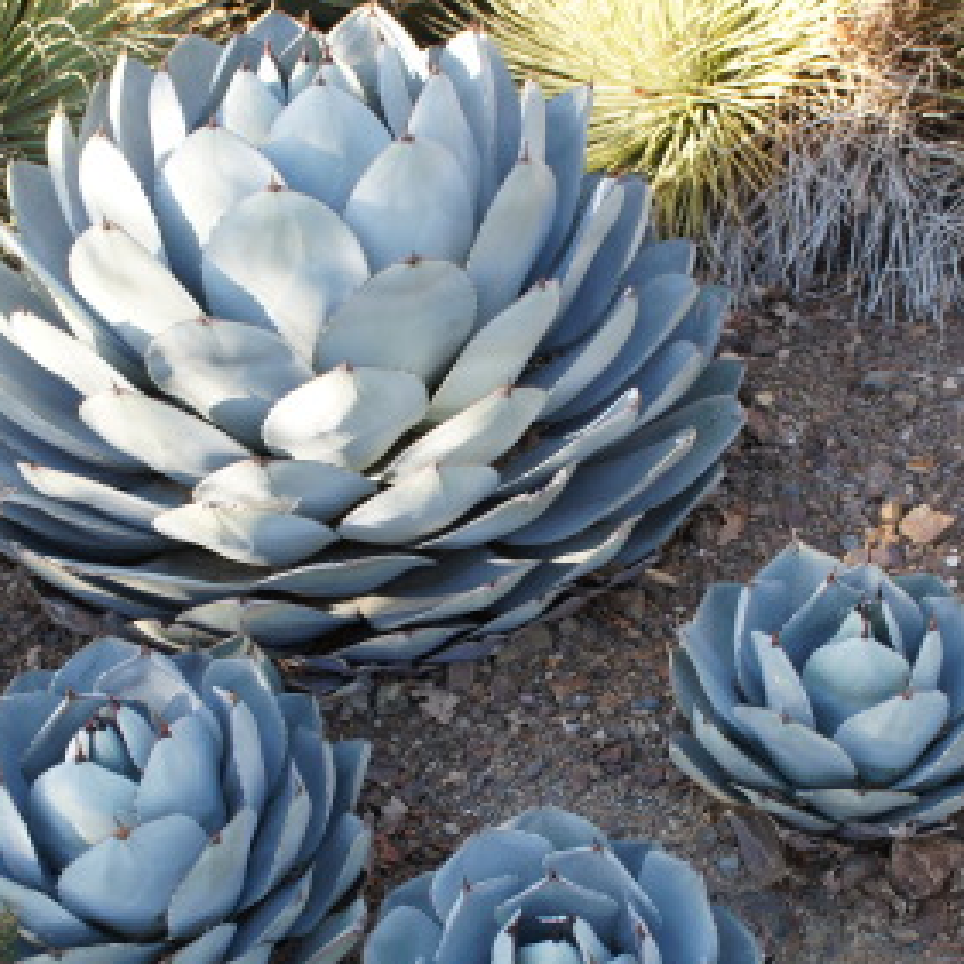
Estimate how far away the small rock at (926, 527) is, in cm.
252.7
